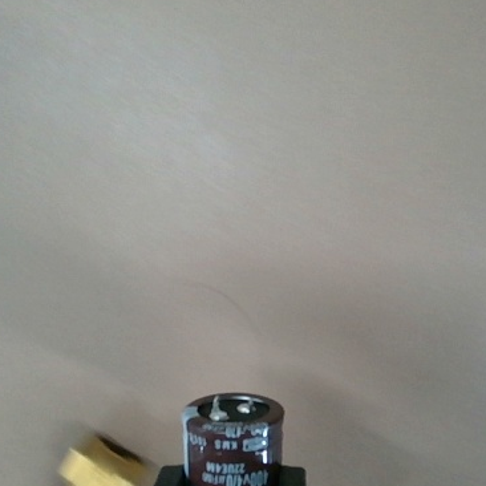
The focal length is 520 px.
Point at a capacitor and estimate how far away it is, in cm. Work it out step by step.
Location: (229, 456)
Edges: (187, 483), (279, 483)
Size in pixels = 279 - 187 = 92 px
Real size ≈ 2.6 cm
Depth = focal length × real size / size in pixels = 520 × 2.6 / 92 = 14.7 cm
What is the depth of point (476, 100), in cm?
22.1
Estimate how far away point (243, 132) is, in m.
0.231
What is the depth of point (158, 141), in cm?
23.4
